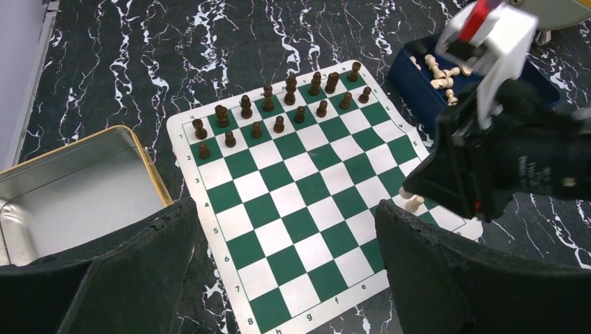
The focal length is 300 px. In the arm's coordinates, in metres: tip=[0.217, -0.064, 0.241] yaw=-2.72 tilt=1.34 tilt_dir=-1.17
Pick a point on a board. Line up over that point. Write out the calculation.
Board: at (288, 191)
Where the gripper would land: (271, 272)
Gap right in the picture ≈ 0.019 m
Gap up in the picture ≈ 0.103 m
Picture right, in the arm's axes = (cos(yaw), sin(yaw)) = (cos(-2.72), sin(-2.72)) = (-0.912, -0.409)
Picture up, in the arm's axes = (-sin(yaw), cos(yaw)) = (0.409, -0.912)
Move = gap right · picture right + gap up · picture up = 0.019 · (-0.912, -0.409) + 0.103 · (0.409, -0.912) = (0.025, -0.102) m
Goal = tip + move = (0.217, -0.064) + (0.025, -0.102) = (0.242, -0.166) m
Length of the move = √(0.025² + (-0.102)²) = 0.105 m
Lined up to begin with (within 0.02 m)? 0.105 ≥ 0.02, so no
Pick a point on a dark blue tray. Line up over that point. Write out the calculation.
Dark blue tray: at (425, 100)
Where the gripper would land: (271, 272)
Gap right in the picture ≈ 0.220 m
Gap up in the picture ≈ 0.240 m
Picture right, in the arm's axes = (cos(yaw), sin(yaw)) = (cos(-2.72), sin(-2.72)) = (-0.912, -0.409)
Picture up, in the arm's axes = (-sin(yaw), cos(yaw)) = (0.409, -0.912)
Move = gap right · picture right + gap up · picture up = 0.220 · (-0.912, -0.409) + 0.240 · (0.409, -0.912) = (-0.102, -0.309) m
Goal = tip + move = (0.217, -0.064) + (-0.102, -0.309) = (0.115, -0.373) m
Length of the move = √((-0.102)² + (-0.309)²) = 0.325 m
Lined up to begin with (within 0.02 m)? 0.325 ≥ 0.02, so no
